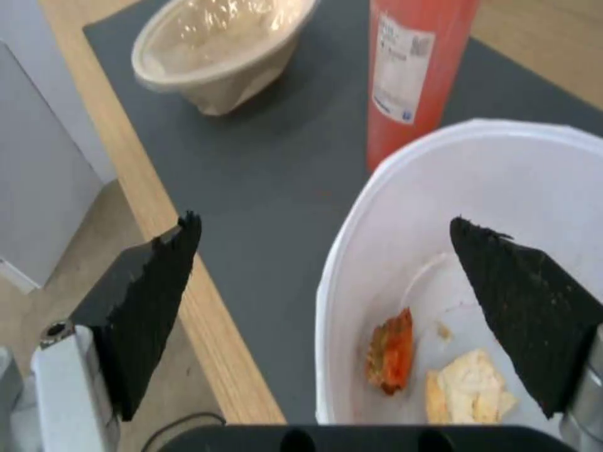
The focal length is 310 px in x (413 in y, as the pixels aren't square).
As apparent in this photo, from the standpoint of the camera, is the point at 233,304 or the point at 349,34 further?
the point at 349,34

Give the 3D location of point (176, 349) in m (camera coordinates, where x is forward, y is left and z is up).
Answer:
(1.053, 0.434, -0.324)

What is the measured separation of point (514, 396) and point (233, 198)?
0.26 m

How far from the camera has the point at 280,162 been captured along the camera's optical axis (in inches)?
12.83

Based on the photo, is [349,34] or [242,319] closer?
[242,319]

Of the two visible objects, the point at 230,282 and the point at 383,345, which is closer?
the point at 383,345

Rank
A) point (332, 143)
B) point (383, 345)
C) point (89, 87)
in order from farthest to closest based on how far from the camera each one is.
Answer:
point (89, 87) > point (332, 143) > point (383, 345)

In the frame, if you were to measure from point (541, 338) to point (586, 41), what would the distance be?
17.09 inches

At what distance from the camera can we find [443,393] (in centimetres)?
20.9

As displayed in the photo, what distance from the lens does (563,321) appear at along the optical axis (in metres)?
0.08

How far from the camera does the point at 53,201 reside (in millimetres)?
1203

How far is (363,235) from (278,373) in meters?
0.11

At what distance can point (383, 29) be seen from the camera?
19.7cm

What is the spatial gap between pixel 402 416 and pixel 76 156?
58.60 inches

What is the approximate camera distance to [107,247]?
1.27 metres

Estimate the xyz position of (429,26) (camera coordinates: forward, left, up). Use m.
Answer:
(0.185, -0.078, 0.091)

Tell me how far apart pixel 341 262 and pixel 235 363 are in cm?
12.2

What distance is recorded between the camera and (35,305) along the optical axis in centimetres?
118.6

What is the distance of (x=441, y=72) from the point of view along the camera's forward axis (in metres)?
0.21

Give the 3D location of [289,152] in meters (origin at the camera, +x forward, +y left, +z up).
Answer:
(0.330, 0.013, 0.059)

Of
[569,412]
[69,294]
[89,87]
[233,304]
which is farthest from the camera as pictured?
[69,294]

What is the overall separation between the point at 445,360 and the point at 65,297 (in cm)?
141.8

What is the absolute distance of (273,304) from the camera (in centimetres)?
26.2
